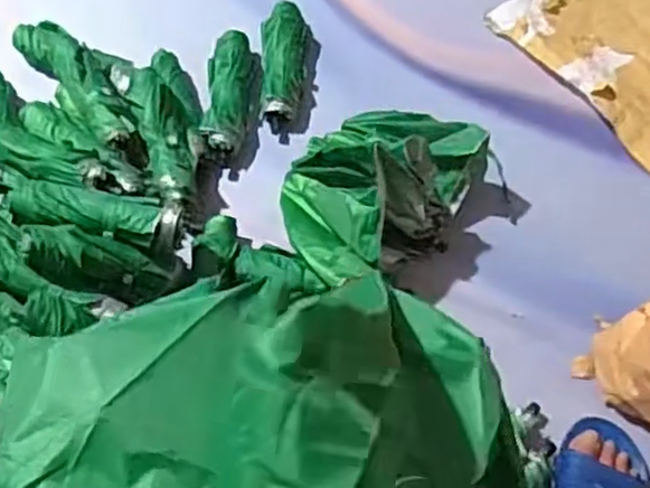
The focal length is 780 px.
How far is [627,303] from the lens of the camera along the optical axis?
997 mm

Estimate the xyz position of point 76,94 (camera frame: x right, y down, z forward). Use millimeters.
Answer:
(-335, -200, 1059)

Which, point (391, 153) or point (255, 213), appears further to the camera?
point (255, 213)

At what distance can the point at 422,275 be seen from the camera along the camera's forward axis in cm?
101.1

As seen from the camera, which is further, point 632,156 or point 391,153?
point 632,156

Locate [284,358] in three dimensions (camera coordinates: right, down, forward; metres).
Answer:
(-0.014, 0.041, 0.276)

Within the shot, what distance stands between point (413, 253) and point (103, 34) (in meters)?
0.739

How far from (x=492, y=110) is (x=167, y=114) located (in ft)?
1.482

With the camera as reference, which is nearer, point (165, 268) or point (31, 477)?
point (31, 477)

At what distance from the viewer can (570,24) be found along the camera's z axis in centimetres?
120.7

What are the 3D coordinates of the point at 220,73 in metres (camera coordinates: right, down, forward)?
(-0.146, -0.236, 1.103)

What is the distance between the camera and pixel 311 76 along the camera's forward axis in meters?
1.174

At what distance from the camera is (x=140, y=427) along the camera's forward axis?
1.120ft

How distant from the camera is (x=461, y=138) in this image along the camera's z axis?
3.274 ft

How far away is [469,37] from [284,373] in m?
1.495

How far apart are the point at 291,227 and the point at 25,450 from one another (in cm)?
66.0

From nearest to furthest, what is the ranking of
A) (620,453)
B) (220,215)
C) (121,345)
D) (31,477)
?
(31,477) → (121,345) → (620,453) → (220,215)

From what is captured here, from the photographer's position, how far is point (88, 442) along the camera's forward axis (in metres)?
0.334

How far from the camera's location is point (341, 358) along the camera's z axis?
291 mm

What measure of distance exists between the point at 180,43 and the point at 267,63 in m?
0.290

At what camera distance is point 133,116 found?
1.033 m

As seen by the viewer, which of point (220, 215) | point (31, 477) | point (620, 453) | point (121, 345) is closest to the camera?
point (31, 477)

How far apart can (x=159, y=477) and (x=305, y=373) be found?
0.341 feet
